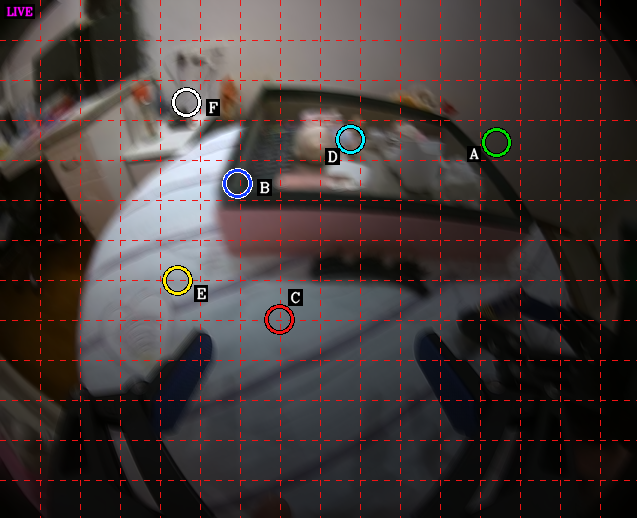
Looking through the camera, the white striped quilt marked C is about 151 mm away.
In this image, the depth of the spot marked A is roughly 1027 mm.
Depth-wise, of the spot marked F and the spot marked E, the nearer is the spot marked E.
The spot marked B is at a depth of 175 mm.
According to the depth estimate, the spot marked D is 242 mm from the camera.
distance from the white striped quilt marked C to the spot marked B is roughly 106 mm
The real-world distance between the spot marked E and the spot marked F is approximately 1184 mm.
